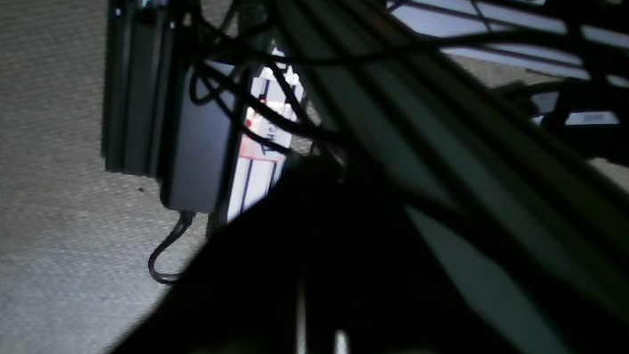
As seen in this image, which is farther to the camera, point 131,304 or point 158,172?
point 131,304

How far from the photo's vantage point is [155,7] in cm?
51.8

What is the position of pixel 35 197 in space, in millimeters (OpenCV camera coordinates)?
(-364, 28, 639)

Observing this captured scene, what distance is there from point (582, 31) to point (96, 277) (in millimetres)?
722

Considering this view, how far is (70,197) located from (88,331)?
0.256 m

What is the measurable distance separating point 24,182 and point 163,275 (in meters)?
0.230

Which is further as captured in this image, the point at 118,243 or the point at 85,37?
the point at 118,243

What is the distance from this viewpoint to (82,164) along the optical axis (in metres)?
0.631

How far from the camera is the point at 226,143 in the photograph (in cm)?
57.9

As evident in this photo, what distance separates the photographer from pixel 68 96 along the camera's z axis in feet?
1.925

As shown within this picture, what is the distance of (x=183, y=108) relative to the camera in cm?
54.9

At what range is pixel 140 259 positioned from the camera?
71.8 cm

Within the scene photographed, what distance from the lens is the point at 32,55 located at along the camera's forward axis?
559 millimetres

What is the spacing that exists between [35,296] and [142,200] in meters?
0.237

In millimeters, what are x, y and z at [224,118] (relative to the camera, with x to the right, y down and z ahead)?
(-101, -64, 562)

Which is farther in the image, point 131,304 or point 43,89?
point 131,304

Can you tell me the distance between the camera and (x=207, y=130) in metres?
0.565

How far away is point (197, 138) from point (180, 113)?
1.29 inches

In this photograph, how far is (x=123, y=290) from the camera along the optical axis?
0.741 meters

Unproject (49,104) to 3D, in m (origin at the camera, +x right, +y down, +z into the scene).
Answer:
(-0.310, -0.084, 0.587)

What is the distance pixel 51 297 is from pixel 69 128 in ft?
0.936
